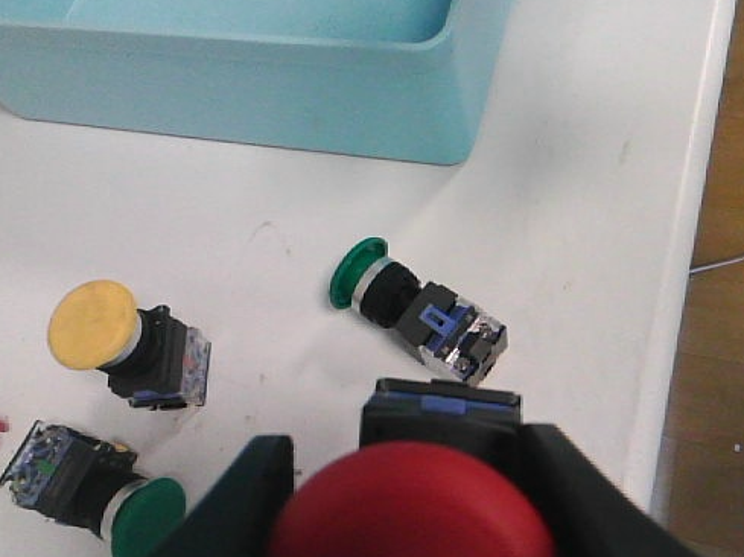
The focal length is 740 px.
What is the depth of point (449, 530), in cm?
8.2
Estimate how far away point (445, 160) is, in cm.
37.8
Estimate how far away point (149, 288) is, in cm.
38.9
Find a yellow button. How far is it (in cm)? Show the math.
Location: (93, 323)
Edge pixels: (49, 324), (136, 324)
Apparent span = 136 - 49 = 87 px
Actual span ≈ 3.6 cm
Distance from the camera = focal length · actual span / apparent span = 740 · 3.6 / 87 = 30.6 cm
